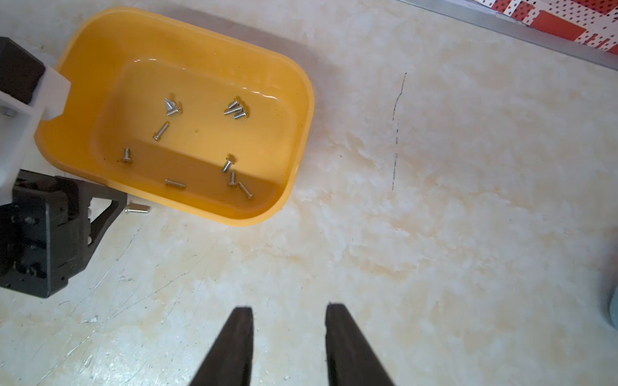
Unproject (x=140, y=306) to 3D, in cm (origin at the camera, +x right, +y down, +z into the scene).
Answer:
(-17.6, 11.0, 27.6)

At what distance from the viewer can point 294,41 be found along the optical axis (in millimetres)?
341

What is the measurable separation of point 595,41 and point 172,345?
664mm

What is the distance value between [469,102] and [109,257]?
46.0 centimetres

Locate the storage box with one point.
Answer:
(294, 145)

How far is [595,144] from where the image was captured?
14.85 inches

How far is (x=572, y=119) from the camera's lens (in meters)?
0.378

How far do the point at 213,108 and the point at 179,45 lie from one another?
7.2cm

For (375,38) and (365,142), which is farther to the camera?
(375,38)

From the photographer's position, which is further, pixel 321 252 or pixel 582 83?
pixel 582 83

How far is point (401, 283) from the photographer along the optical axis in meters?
0.318

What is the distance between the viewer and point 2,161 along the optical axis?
0.149 m

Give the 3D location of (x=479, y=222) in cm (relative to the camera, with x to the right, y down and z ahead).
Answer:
(19.7, 3.1, 34.1)

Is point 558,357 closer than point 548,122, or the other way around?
point 558,357

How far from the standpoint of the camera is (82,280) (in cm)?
27.1

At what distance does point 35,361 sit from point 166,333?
0.126 m

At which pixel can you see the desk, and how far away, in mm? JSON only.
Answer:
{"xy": [399, 228], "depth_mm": 326}

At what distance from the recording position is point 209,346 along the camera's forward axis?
0.281 metres

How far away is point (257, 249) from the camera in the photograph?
301mm
